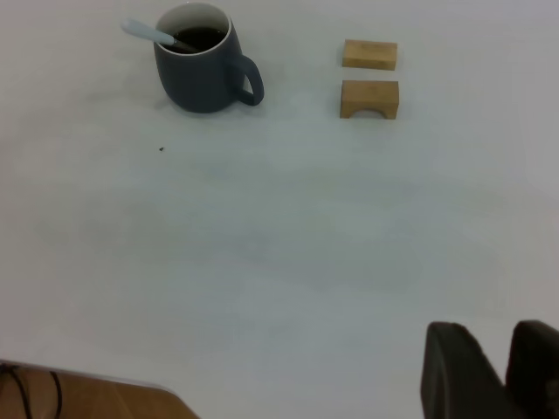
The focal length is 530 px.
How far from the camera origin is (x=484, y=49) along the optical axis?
627 millimetres

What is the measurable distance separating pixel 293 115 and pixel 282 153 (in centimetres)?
5.2

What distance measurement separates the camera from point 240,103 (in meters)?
0.598

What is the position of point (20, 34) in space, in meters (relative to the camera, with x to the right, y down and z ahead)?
(-0.315, -0.223, 0.664)

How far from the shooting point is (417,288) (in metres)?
0.483

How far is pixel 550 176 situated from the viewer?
0.537 metres

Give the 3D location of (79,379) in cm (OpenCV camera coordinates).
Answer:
(-16.5, 14.0, 45.3)

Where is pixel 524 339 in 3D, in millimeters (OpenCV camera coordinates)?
(55, 28, 118)

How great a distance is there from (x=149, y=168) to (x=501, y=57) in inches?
16.52

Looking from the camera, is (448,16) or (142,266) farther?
(448,16)

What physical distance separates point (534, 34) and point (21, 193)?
605 mm

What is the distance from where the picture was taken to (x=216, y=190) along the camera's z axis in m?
0.542

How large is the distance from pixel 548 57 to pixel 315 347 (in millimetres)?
437

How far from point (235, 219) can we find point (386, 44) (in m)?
0.275

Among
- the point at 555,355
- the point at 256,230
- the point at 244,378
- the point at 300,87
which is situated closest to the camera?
the point at 555,355

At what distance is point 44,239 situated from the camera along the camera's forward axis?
0.521 meters

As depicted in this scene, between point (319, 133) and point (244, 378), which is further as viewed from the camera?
point (319, 133)

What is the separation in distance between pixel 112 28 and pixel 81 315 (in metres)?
0.372

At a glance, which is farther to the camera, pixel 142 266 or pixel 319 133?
pixel 319 133

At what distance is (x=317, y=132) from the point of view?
576 mm

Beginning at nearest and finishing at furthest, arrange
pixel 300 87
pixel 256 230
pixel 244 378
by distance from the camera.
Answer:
pixel 244 378, pixel 256 230, pixel 300 87

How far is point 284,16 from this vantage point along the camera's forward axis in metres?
0.666

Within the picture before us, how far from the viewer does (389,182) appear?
1.773 ft
